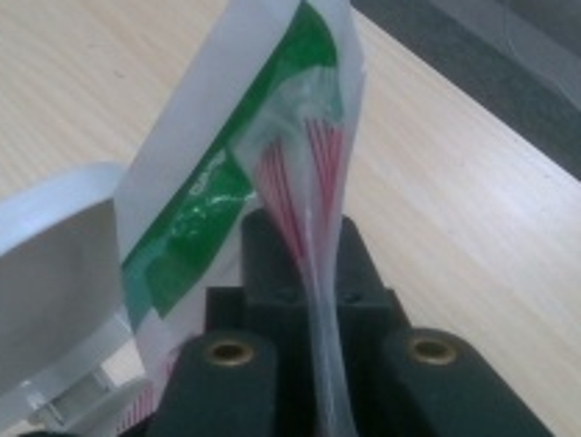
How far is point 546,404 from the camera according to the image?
0.327 m

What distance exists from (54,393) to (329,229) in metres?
0.118

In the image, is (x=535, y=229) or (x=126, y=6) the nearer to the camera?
(x=535, y=229)

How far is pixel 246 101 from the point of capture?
0.110 m

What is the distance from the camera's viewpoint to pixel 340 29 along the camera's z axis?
97 mm

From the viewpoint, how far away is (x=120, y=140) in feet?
1.179

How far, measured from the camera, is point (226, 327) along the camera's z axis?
85 millimetres

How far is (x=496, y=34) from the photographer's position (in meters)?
1.549

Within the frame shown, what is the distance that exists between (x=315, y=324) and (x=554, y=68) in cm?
162.0

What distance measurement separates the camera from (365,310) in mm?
81

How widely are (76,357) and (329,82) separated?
12.1cm

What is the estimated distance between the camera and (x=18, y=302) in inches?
5.28

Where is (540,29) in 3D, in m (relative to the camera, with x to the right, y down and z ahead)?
(0.639, -0.487, 1.607)

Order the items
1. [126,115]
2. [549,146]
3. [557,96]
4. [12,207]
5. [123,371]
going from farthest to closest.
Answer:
1. [557,96]
2. [549,146]
3. [126,115]
4. [123,371]
5. [12,207]

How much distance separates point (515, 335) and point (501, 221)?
0.257 ft

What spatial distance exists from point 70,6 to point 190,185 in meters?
0.354

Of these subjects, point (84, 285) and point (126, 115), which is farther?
point (126, 115)

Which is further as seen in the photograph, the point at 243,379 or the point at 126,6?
the point at 126,6

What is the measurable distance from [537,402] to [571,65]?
4.668ft

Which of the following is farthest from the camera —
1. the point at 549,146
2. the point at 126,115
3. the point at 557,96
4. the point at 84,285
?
the point at 557,96

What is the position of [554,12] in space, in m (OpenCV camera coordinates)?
(0.698, -0.548, 1.665)

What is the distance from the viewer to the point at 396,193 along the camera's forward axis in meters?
0.386

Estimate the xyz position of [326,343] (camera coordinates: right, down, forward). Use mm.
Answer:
(4, 16, 79)
